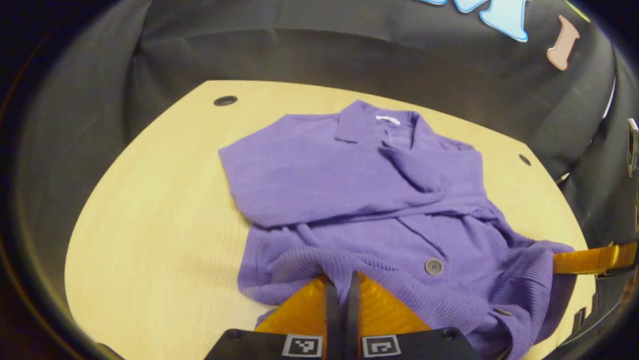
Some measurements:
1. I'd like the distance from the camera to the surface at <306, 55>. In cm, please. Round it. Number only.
51
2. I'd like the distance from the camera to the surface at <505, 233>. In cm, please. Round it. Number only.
24
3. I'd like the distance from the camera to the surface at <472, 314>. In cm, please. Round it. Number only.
10
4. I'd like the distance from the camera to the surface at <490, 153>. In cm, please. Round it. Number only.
44
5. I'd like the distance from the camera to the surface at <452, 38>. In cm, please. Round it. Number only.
37
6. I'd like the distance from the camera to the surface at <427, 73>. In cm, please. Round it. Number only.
49
